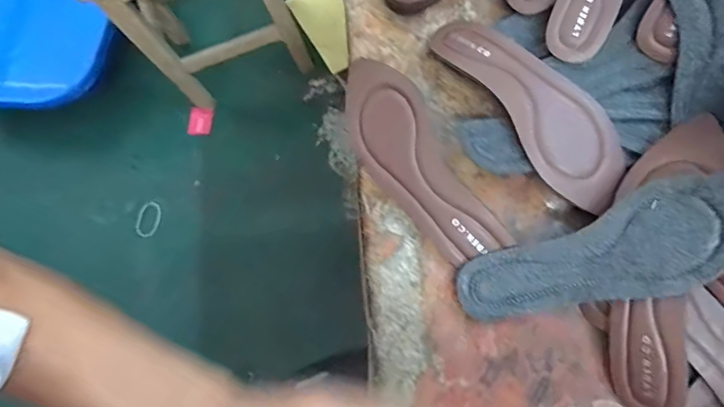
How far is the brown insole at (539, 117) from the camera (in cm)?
44.9
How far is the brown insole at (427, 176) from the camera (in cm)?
44.1
